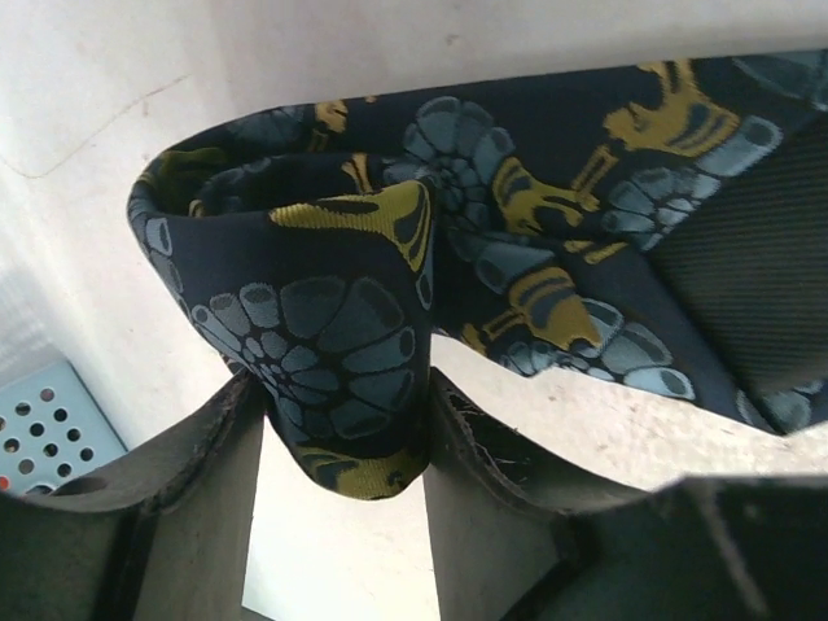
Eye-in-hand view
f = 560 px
What direction, left or right, puts the gripper in line with the perforated light blue basket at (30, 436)? Left
how far is the hand from the fabric at (358, 224) at the finger tips
Use cm. No need to be exact. 6 cm
How far forward of the tool tip is the perforated light blue basket, along the tool axis? Use cm. No need to be exact. 7 cm
